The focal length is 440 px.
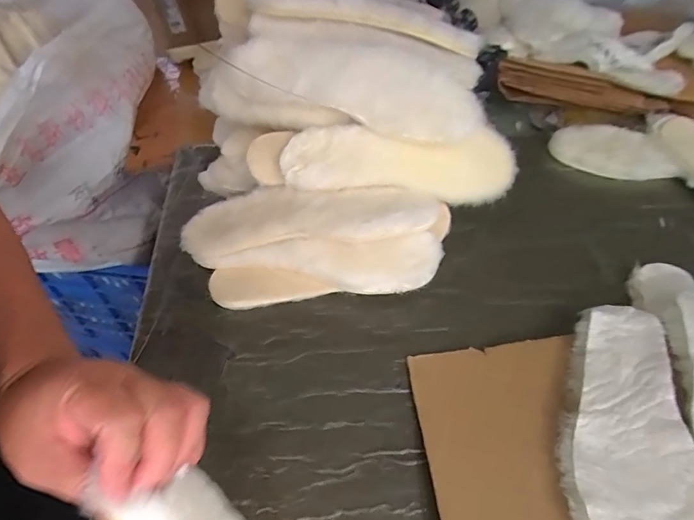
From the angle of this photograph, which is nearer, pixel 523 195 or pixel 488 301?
pixel 488 301

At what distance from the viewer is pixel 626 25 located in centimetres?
89.8

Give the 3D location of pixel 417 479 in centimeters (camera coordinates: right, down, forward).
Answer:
(6.1, 19.1, 38.3)

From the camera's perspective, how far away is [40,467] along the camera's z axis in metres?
0.234

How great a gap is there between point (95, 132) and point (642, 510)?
78.7cm

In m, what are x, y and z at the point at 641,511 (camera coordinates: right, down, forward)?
(0.208, 0.178, 0.311)

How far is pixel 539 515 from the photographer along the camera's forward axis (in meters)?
0.332

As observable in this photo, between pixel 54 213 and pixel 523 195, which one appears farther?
pixel 54 213

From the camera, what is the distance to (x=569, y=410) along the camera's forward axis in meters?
0.375

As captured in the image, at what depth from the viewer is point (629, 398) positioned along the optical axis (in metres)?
0.373

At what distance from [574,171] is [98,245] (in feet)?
2.490

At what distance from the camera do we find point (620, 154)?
2.078 ft

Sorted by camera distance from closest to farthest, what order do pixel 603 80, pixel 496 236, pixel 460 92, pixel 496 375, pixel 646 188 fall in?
pixel 496 375 < pixel 460 92 < pixel 496 236 < pixel 646 188 < pixel 603 80

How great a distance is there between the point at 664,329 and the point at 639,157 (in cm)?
31.3

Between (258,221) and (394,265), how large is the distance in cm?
15.4

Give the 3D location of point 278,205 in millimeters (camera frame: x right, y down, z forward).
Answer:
(-74, -59, 483)

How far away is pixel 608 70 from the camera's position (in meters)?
0.751

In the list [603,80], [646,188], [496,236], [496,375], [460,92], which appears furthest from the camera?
[603,80]

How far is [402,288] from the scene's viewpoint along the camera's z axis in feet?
1.548

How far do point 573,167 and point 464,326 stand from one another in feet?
1.074

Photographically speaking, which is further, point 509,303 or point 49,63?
point 49,63

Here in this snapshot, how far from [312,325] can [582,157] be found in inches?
17.91

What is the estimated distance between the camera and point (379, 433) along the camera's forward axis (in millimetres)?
404
